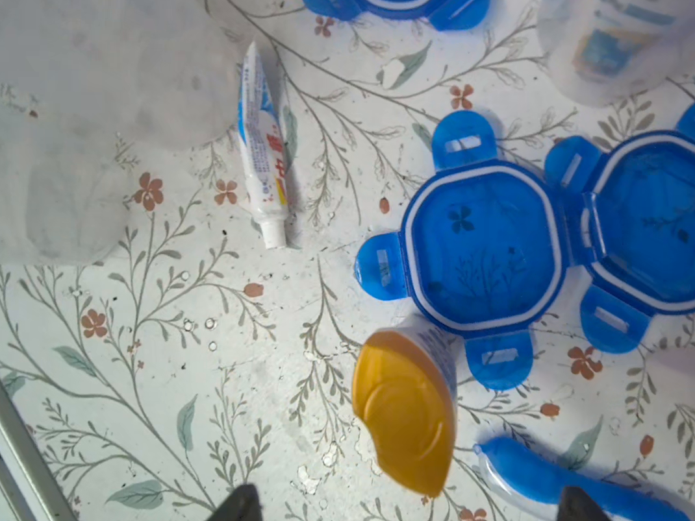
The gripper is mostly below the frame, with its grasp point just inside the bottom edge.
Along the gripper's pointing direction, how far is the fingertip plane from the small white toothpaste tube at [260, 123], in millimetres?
178 millimetres
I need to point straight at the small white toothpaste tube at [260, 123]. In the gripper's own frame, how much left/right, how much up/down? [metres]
left by 0.082 metres and up by 0.047 metres
